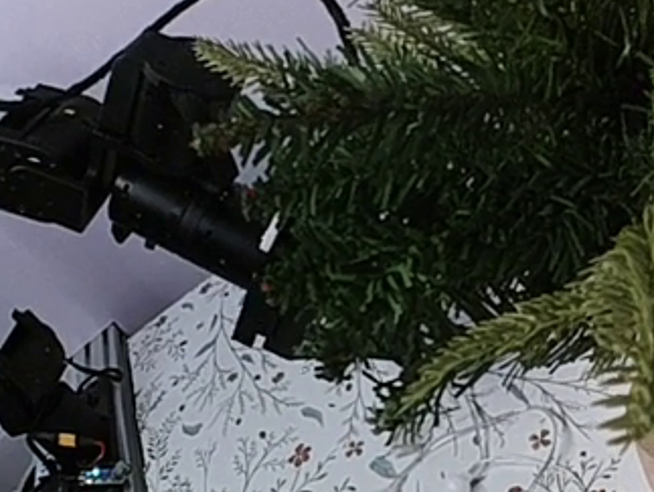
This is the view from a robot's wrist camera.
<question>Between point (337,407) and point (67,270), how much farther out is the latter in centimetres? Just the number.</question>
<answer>30.6</answer>
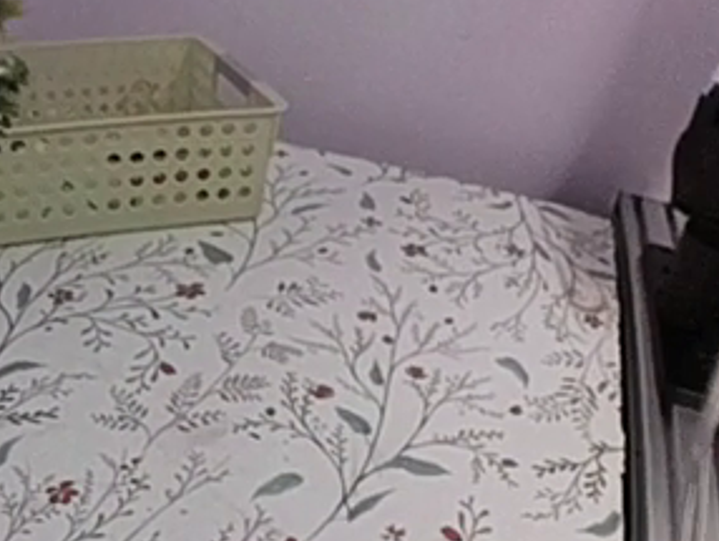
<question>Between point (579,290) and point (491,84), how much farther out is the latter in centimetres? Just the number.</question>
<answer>16.2</answer>
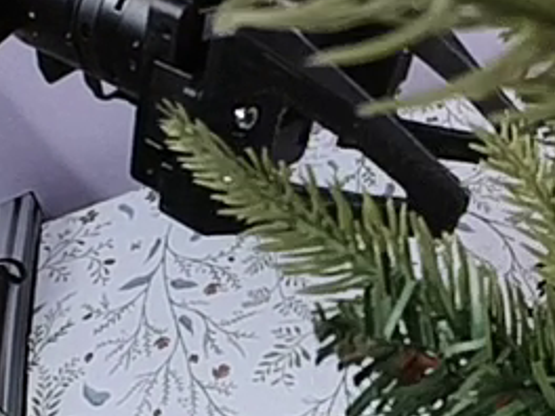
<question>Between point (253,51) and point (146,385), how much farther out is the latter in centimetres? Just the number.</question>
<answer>27.4</answer>
